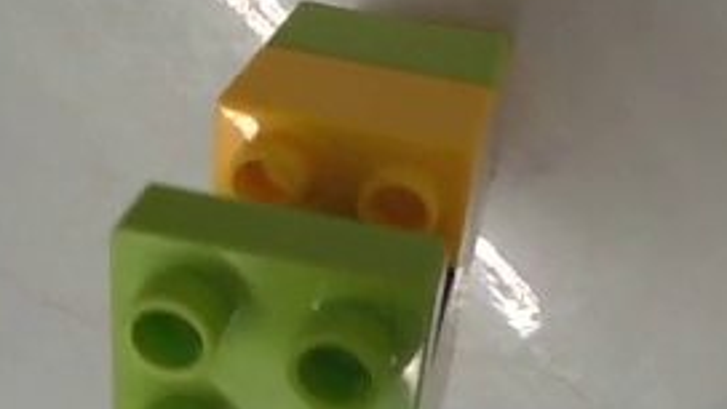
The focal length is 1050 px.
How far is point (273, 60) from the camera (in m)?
0.136
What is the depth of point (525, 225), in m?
0.213
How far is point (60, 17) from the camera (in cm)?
20.8
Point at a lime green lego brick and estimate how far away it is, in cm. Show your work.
Position in the image: (415, 46)
Edge pixels: (285, 22), (506, 62)
Size in the image = √((506 − 285)² + (62 − 22)²) = 225 px
Physical size ≈ 3.2 cm
Distance from the camera = focal length × physical size / size in the image = 1050 × 3.2 / 225 = 14.9 cm
